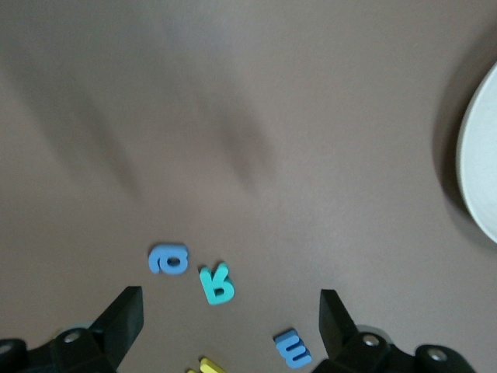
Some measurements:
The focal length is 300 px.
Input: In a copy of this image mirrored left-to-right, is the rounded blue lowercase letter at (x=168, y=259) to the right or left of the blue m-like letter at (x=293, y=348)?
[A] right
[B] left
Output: A
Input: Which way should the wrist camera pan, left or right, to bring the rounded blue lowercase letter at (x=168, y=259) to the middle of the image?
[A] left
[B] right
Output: A
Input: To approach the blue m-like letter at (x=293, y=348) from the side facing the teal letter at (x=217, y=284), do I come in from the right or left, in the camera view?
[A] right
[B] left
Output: B
